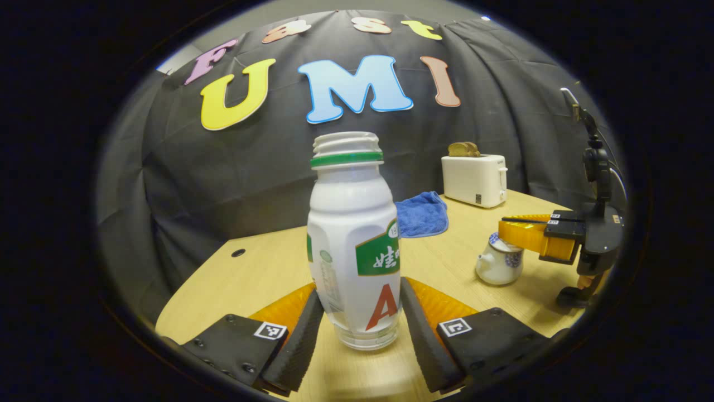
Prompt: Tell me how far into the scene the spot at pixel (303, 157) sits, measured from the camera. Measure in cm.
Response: 54.7 cm

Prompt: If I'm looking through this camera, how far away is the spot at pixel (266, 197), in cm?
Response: 56.2 cm

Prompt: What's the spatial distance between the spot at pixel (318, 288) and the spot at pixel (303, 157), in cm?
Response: 52.6 cm

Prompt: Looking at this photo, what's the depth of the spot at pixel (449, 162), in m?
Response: 0.586 m

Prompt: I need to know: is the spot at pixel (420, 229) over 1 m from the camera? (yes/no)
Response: no

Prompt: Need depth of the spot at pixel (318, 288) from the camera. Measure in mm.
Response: 106 mm

